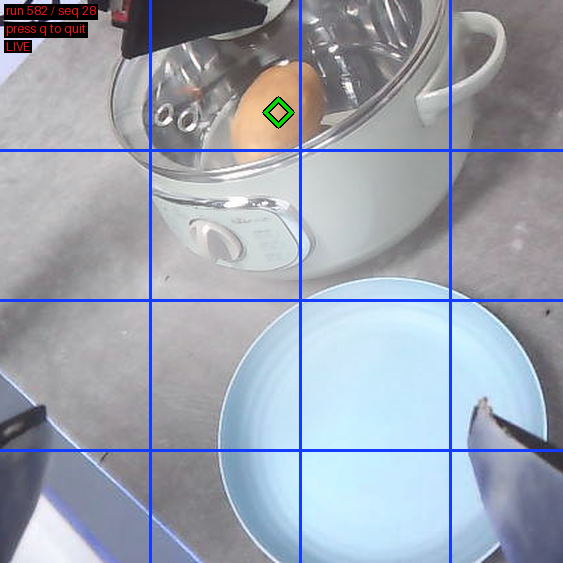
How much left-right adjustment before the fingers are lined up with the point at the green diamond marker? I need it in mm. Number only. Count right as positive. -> 12
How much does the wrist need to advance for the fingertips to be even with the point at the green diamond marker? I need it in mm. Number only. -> 330
